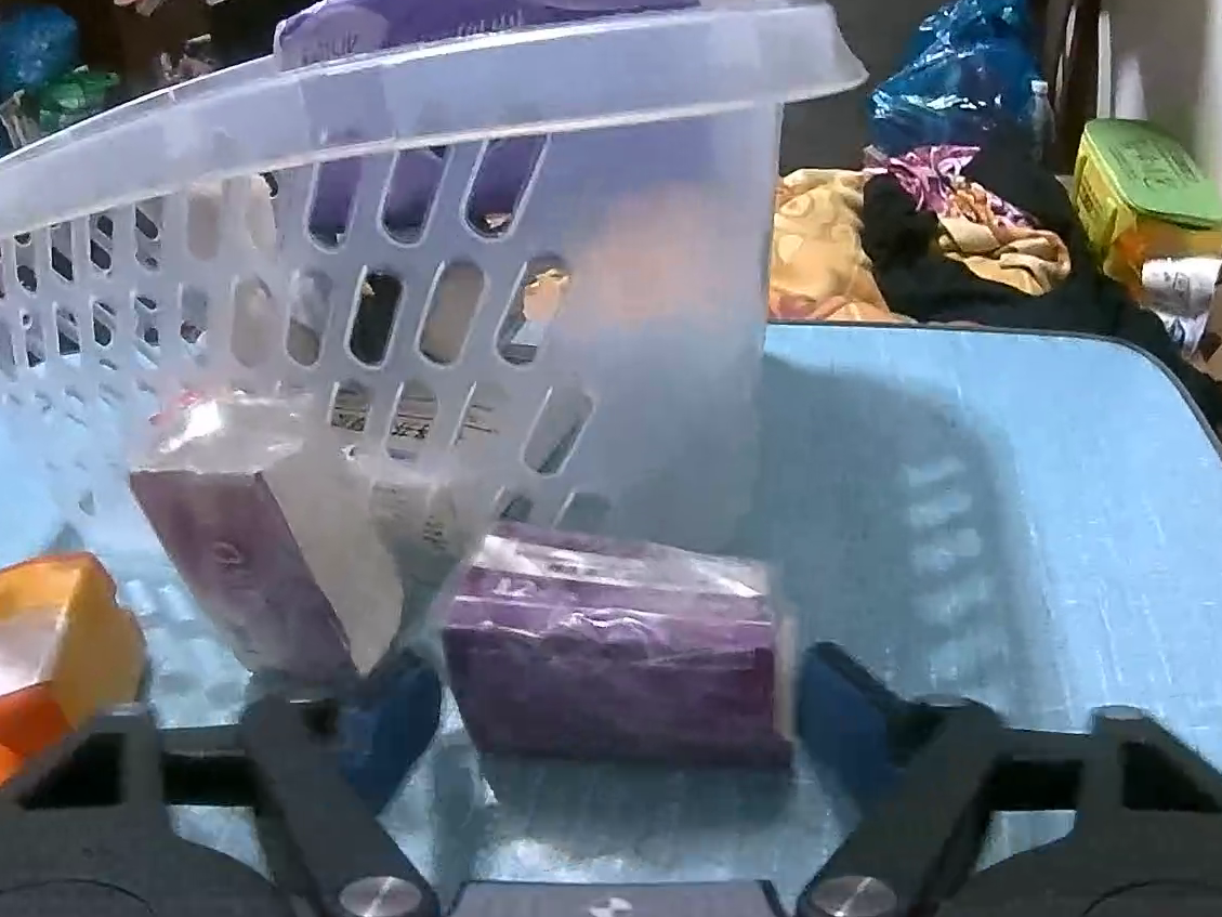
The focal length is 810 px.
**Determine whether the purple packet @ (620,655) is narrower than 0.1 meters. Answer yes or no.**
Yes.

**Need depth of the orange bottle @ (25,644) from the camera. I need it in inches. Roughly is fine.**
That's 6 inches.

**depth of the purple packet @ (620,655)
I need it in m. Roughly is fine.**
It's about 0.13 meters away.

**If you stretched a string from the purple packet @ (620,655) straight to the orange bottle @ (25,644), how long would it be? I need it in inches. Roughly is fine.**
Close to 5 inches.

